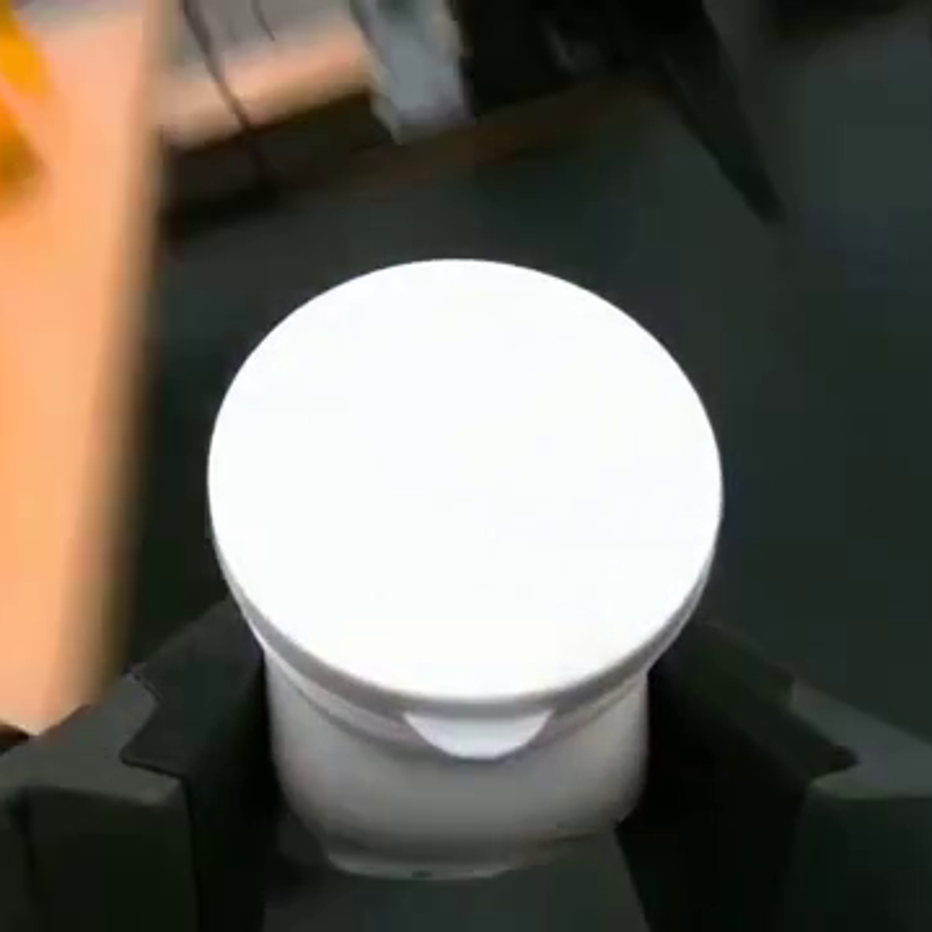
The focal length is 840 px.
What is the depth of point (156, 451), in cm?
44.4
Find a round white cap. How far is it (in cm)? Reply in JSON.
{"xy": [467, 482], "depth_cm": 6.9}
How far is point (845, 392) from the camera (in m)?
0.345
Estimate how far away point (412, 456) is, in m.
0.070
